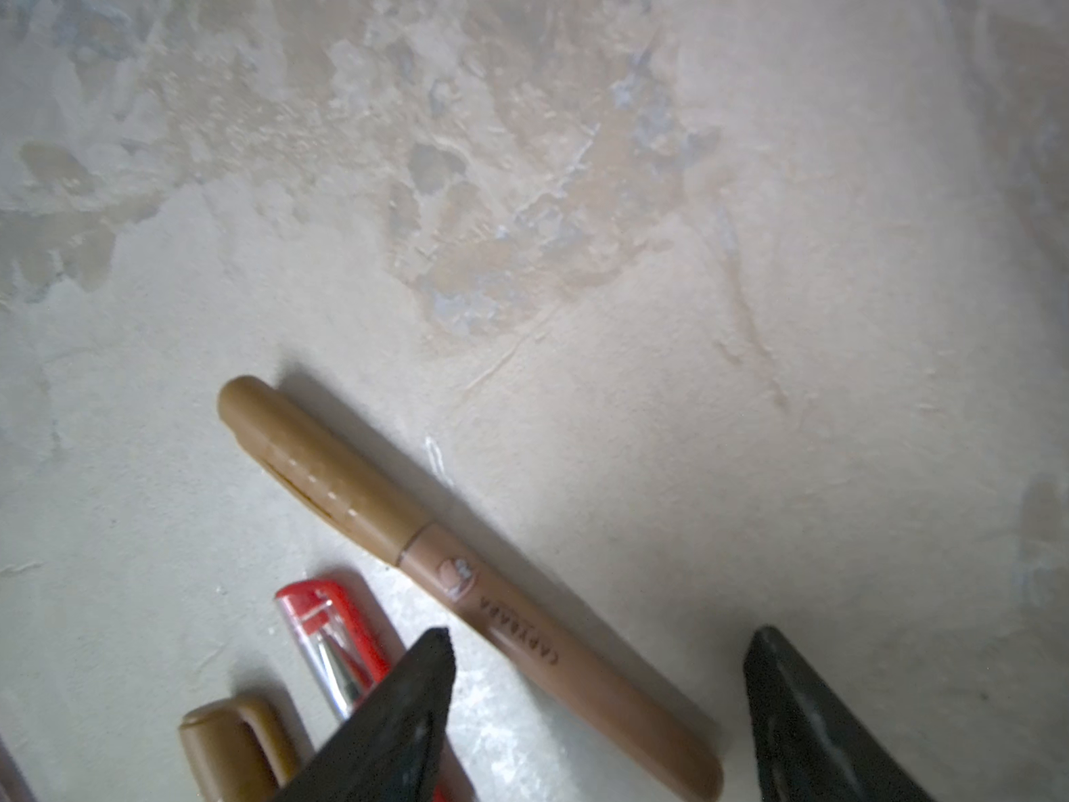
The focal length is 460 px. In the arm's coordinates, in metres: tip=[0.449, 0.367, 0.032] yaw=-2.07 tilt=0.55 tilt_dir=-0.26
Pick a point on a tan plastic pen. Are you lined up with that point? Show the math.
Tan plastic pen: at (493, 597)
Going straight down, the gripper lands at: (598, 650)
Error right in the picture ~ -0.023 m
Error up in the picture ~ 0.011 m
Picture right, in the arm's axes = (cos(yaw), sin(yaw)) = (cos(-2.07), sin(-2.07)) = (-0.479, -0.878)
Picture up, in the arm's axes = (-sin(yaw), cos(yaw)) = (0.878, -0.479)
Move = error right * picture right + error up * picture up = -0.023 * (-0.479, -0.878) + 0.011 * (0.878, -0.479) = (0.021, 0.015) m
Target = tip + move = (0.449, 0.367) + (0.021, 0.015) = (0.470, 0.382) m
Distance to move = sqrt(0.021**2 + 0.015**2) = 0.026 m
Lined up (within 0.02 m)? 0.026 >= 0.02, so no
